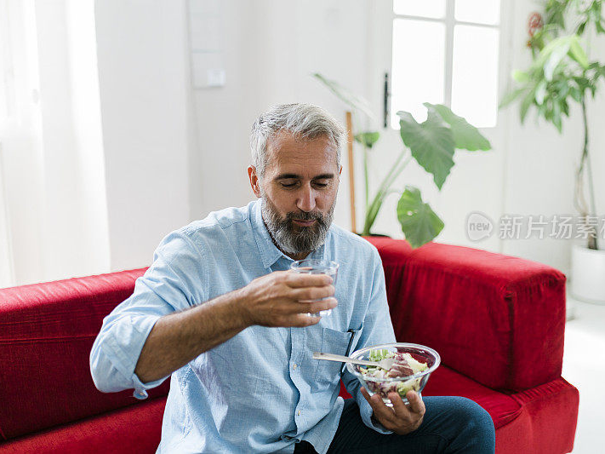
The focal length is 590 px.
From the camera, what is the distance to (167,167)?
2.59m

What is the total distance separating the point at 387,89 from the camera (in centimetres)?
312

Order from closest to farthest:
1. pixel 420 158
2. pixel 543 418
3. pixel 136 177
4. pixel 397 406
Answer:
pixel 397 406 < pixel 543 418 < pixel 420 158 < pixel 136 177

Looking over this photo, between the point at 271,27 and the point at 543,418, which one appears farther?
the point at 271,27

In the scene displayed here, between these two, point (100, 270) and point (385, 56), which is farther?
point (385, 56)

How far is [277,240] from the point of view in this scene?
3.90ft

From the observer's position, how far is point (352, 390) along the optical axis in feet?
4.29

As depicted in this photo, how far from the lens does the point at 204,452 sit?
3.66ft

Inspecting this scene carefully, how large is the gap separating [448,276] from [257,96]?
1.53m

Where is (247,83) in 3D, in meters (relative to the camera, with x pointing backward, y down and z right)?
(-2.88, -0.70, -0.27)

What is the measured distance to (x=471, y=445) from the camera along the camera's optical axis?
1.20 metres

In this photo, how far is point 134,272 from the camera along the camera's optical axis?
1647 mm

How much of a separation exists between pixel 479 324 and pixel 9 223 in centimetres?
197

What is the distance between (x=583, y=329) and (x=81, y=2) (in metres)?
2.91

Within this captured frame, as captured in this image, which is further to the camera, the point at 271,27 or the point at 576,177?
the point at 576,177

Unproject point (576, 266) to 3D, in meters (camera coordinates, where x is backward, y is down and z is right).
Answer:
(-3.70, 0.25, 1.74)

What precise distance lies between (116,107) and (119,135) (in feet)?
0.36

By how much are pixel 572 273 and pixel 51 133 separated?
3.17 metres

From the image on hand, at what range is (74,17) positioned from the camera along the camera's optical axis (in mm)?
2467

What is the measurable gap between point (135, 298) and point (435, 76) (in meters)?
2.73

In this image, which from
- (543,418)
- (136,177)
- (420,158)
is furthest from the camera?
(136,177)

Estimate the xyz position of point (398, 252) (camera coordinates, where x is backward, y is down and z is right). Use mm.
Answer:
(-1902, 83, 311)

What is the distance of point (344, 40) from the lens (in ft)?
9.29
